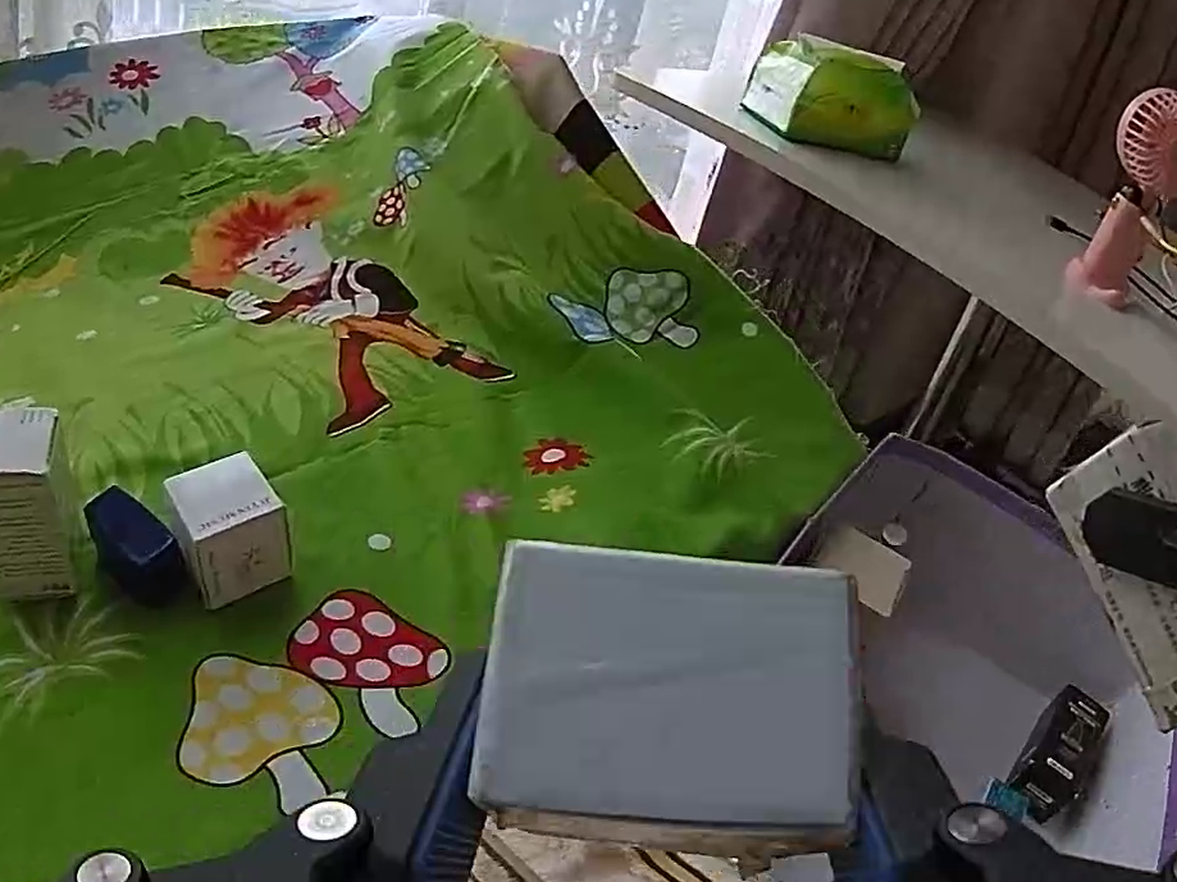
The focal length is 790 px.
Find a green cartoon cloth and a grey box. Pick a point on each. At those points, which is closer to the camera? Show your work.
Green cartoon cloth: at (315, 247), depth ~ 49.8 cm
Grey box: at (678, 703), depth ~ 8.7 cm
Comparison: 8.7 < 49.8
Closer: grey box
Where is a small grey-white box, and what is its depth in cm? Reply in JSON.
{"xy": [229, 525], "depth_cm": 26.8}
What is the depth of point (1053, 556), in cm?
45.2
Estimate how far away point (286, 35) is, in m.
0.585
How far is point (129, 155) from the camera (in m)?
0.478
